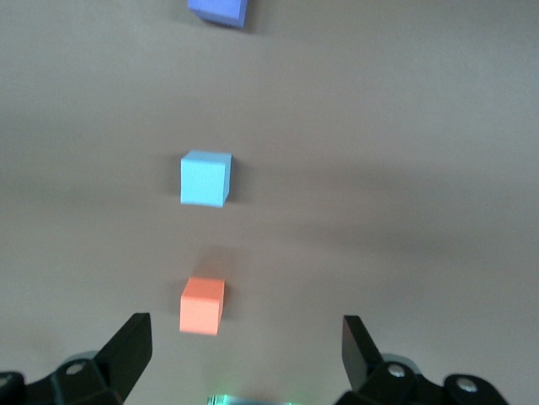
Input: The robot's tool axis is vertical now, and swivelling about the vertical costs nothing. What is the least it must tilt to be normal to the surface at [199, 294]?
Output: 89 degrees
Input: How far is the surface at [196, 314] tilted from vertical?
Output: 87 degrees
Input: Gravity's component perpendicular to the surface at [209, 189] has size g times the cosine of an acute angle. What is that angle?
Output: 3 degrees
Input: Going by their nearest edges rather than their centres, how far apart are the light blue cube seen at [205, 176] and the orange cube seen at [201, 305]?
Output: 0.154 m
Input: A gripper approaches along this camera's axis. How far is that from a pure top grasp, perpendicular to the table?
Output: 19 degrees
